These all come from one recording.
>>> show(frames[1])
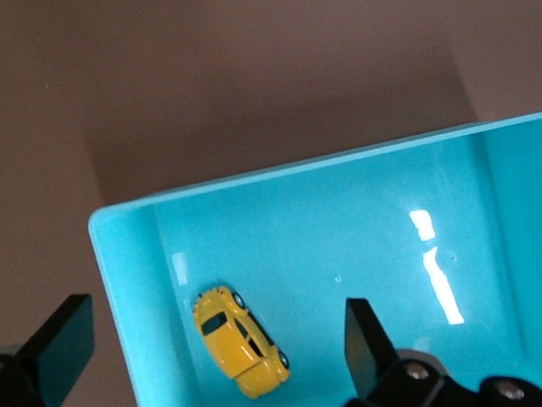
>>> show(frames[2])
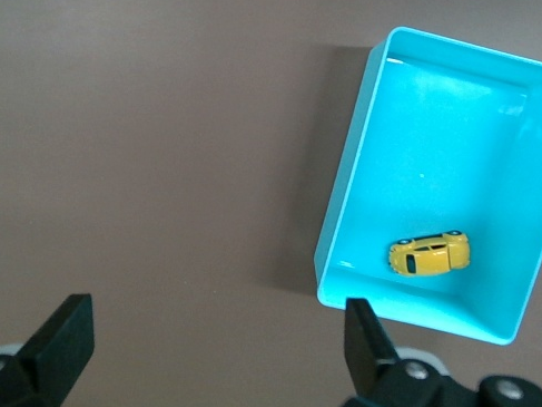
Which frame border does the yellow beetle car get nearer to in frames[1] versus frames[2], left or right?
left
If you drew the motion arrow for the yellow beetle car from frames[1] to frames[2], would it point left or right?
right
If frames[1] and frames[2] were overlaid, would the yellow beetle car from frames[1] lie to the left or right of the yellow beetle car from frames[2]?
left
